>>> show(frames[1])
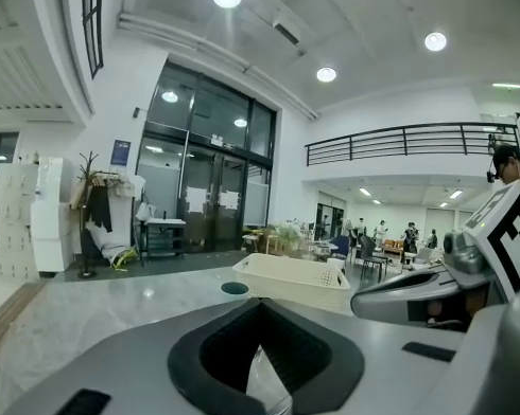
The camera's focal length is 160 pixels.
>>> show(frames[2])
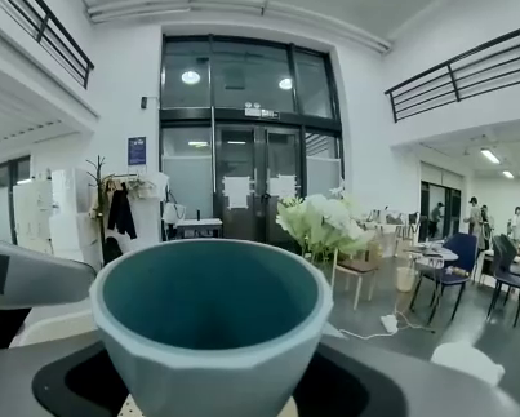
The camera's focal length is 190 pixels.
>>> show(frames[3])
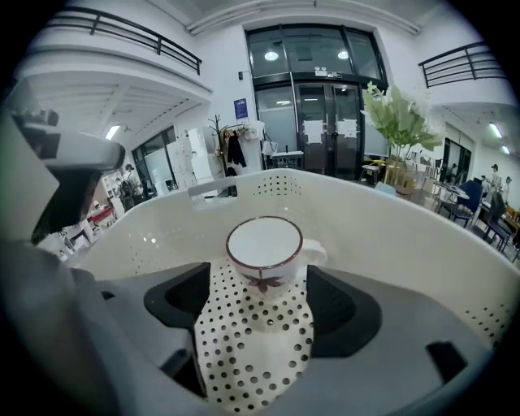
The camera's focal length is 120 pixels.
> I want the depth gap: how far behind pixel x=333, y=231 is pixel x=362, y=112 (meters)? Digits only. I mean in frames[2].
3.45
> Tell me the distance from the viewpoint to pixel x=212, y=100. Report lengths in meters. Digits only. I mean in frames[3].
2.36
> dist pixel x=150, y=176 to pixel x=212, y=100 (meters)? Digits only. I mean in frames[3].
4.22
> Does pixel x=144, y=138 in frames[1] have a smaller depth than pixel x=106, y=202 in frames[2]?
No.
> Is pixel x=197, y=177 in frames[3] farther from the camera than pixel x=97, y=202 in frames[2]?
Yes.
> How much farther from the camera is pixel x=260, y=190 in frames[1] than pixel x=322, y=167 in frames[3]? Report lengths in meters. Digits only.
1.83
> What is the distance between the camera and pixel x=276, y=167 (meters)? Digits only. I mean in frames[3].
3.16
